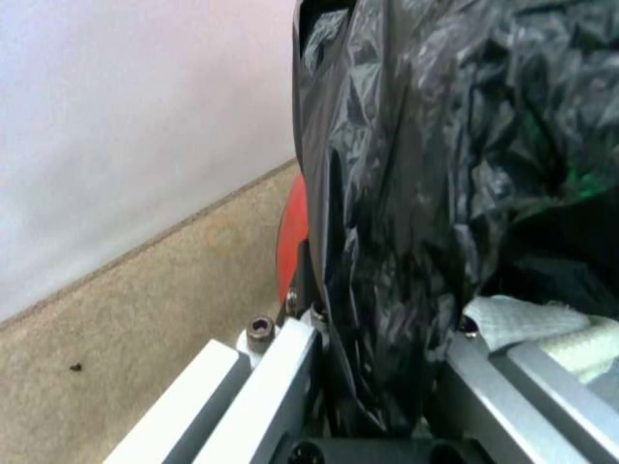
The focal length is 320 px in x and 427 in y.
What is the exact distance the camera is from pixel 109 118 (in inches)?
10.66

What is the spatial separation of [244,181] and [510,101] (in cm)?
40.5

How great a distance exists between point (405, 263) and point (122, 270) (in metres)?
0.419

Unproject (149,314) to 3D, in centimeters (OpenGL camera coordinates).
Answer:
(-19.6, -7.6, -38.5)

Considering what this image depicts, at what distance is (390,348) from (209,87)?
0.965 ft

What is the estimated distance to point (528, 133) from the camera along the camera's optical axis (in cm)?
6.4

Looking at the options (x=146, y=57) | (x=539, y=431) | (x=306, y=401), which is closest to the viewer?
(x=539, y=431)

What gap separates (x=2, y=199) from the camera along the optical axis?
25.9cm

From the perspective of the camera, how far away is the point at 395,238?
0.233 feet

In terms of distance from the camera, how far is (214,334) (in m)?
0.382

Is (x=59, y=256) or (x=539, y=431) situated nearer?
(x=539, y=431)

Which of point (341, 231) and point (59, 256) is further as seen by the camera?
point (59, 256)

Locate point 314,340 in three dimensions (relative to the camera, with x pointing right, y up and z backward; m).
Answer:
(0.002, -0.022, -0.084)

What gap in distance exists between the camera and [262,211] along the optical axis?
462mm

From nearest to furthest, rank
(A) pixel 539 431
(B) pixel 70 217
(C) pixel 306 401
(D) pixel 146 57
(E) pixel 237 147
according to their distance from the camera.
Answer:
(A) pixel 539 431
(C) pixel 306 401
(D) pixel 146 57
(B) pixel 70 217
(E) pixel 237 147

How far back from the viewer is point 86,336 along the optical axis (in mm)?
362

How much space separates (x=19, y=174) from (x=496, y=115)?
13.26 inches

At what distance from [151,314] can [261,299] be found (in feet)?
0.440

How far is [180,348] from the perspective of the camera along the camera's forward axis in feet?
1.221

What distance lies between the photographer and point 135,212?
1.168 ft

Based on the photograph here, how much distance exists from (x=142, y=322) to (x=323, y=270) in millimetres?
370

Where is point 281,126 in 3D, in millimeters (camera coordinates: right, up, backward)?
(-37, 105, -417)

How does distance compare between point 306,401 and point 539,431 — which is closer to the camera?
point 539,431
